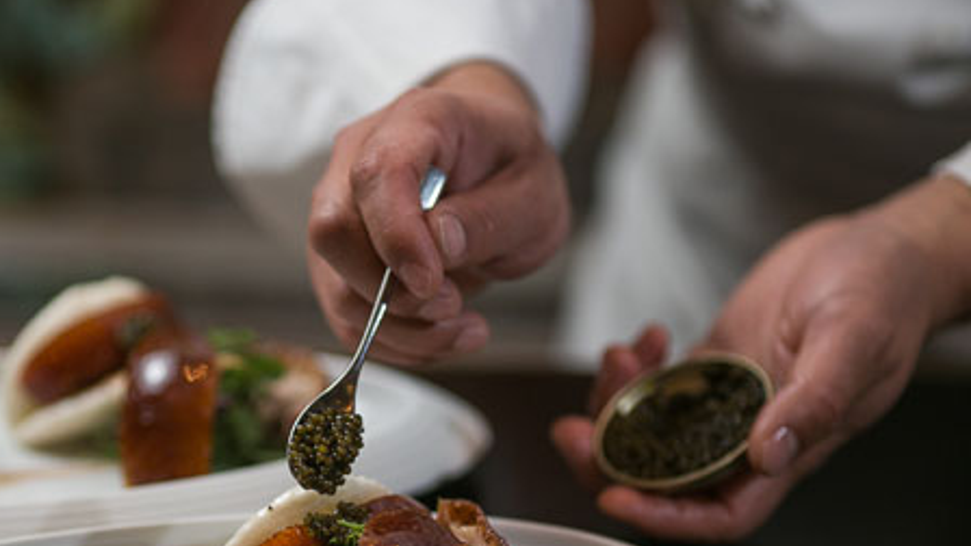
Judging from the image, how far is the silver spoon located at <339, 401> from the white mantou bun located at <265, 529>?
=> 56 mm
How far into the scene is the caviar tin, counting from the camera?
=> 701 mm
From pixel <874, 230>, how far is the caviar tin located at <681, 423>?
=> 109 mm
Estimate the distance from the camera to the silver spoon.
=> 628 mm
Quick one: pixel <922, 92> nearer the lens than the white mantou bun located at <265, 529>? Return a boolean.
=> False
Range to pixel <911, 61>?
=> 866 mm
How far does pixel <874, 230> lie from the point of view of this shot?
=> 722 mm
